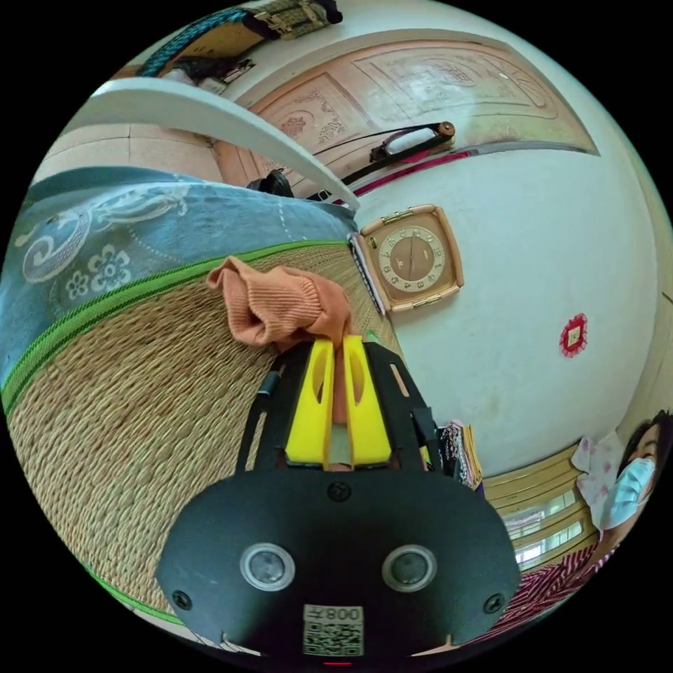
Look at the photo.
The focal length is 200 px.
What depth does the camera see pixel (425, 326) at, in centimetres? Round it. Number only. 106
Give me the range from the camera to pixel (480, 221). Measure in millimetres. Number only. 727
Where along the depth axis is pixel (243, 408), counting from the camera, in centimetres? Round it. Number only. 22
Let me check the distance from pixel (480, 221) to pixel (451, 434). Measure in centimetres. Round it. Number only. 129
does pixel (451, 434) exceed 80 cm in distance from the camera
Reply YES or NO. YES
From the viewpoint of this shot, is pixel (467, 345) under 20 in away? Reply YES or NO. NO
